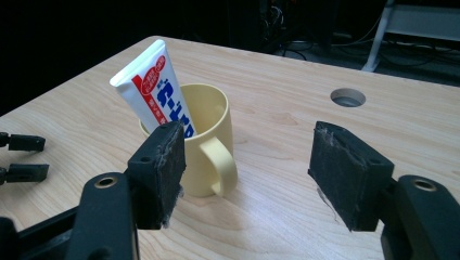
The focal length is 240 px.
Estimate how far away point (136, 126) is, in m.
0.377
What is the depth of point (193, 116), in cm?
27.4
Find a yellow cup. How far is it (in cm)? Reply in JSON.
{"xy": [209, 178], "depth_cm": 23.6}
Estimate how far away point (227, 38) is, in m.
1.424
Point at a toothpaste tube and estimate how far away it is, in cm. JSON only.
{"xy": [145, 83], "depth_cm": 17.8}
